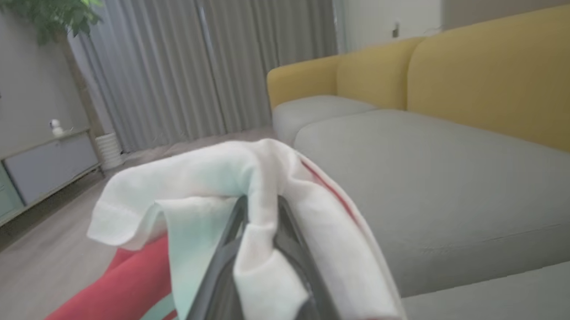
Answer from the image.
How far does the camera sit from the spot at pixel <434, 134> (m)? Round it. Digits only.

0.9

In three-dimensional space, how far apart are the spot at pixel <10, 72> and the spot at pixel <62, 144> (m)? Round it. Digits only.

0.7

Checking: how far is the yellow backrest @ <514, 71> from my camera right now (m)? Round it. Digits only.

0.8

